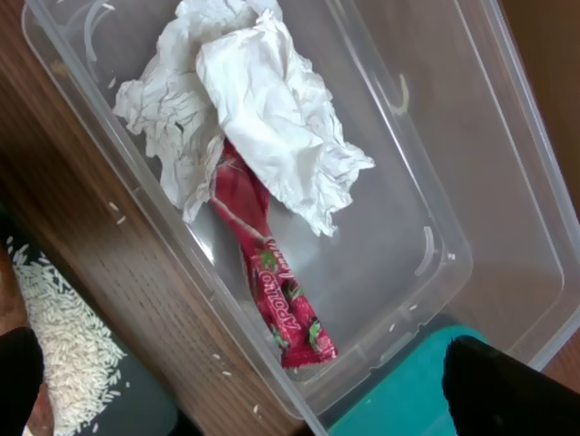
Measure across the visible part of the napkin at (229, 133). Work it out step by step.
Actual span ≈ 11.1 cm
Endpoints: (162, 174), (322, 79)
Span in the image = √((322 − 162)² + (174 − 79)²) = 186 px
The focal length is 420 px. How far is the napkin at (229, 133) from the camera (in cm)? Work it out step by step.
Distance = focal length × actual span / span in the image = 420 × 11.1 / 186 = 25.1 cm
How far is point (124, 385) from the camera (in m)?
0.26
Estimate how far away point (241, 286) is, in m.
0.28
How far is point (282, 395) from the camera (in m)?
0.30
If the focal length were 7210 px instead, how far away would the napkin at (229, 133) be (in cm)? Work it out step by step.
Distance = focal length × actual span / span in the image = 7210 × 11.1 / 186 = 430.3 cm
